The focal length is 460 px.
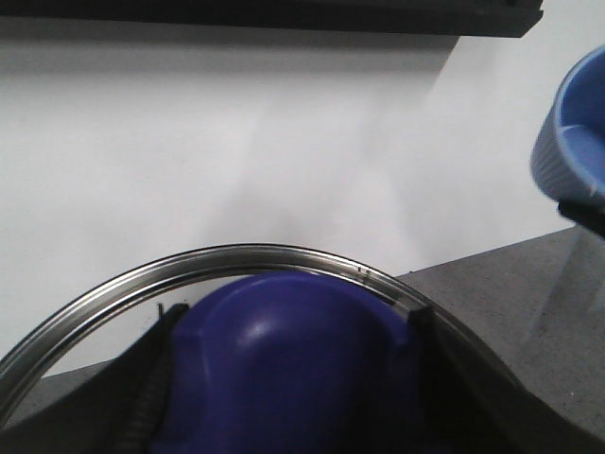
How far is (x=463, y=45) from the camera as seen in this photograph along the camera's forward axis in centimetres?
45.9

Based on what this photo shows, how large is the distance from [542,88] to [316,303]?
53.0 centimetres

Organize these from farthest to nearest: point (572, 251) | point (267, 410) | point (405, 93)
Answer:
point (572, 251) > point (405, 93) > point (267, 410)

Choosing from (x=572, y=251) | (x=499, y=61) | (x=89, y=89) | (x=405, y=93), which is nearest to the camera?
(x=89, y=89)

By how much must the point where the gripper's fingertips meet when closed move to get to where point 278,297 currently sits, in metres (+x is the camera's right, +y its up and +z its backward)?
(-0.006, 0.010, -0.003)

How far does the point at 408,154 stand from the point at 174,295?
14.20 inches

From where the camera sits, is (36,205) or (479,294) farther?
(479,294)

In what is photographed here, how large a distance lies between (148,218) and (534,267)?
515mm

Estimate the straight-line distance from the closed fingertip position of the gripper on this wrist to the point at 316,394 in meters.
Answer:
0.013

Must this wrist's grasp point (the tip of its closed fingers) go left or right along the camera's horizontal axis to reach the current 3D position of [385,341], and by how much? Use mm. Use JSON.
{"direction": "right", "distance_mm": 19}

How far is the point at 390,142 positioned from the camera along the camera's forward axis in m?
0.469

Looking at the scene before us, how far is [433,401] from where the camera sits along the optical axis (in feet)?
0.262

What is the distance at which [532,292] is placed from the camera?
1.935 feet

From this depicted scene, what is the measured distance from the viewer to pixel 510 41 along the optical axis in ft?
1.595

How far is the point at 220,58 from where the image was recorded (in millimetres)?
344

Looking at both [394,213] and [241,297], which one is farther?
[394,213]

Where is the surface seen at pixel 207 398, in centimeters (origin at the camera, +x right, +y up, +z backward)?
(-1.9, -3.9, -9.6)

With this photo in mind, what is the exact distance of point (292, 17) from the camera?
0.282 metres

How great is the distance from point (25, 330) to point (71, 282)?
5.2 cm

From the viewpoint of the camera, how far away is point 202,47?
333 mm

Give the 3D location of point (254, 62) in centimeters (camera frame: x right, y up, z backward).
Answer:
(-3.7, 11.1, -35.9)

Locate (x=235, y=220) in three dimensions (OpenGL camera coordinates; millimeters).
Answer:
(-61, -12, -422)

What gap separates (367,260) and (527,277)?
23.5 cm

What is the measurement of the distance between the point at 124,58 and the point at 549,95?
47.9 cm

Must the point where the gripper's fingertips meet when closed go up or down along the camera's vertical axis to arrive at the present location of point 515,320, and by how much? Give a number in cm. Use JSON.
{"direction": "down", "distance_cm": 9.6}

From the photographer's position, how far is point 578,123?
23.6 cm

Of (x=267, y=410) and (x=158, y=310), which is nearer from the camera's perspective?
(x=267, y=410)
